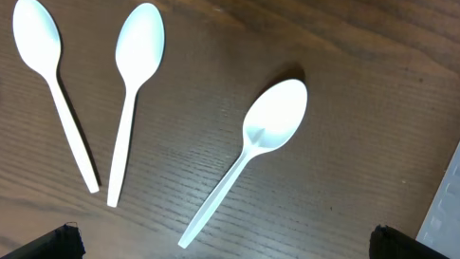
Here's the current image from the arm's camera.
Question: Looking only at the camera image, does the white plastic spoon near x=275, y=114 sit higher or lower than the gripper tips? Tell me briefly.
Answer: In the camera image, the white plastic spoon near x=275, y=114 appears higher than the gripper tips.

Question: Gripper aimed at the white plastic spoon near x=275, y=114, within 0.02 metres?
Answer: no

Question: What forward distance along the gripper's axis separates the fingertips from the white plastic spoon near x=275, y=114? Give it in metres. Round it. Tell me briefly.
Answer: Around 0.14 metres to go.

